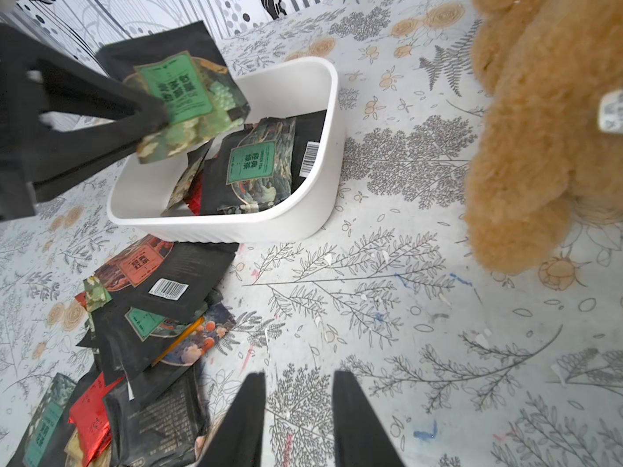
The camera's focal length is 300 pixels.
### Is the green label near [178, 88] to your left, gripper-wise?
Yes

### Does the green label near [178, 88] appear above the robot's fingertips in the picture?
Yes

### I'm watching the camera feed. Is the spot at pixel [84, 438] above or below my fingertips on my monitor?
Below

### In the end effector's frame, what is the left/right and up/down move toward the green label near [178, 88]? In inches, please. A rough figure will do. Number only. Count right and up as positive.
(-3, 3)

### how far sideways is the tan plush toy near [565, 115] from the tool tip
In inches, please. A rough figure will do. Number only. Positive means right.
4

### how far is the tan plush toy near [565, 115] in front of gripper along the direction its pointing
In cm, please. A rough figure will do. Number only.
5

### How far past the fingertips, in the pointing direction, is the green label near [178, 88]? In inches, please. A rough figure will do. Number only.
6

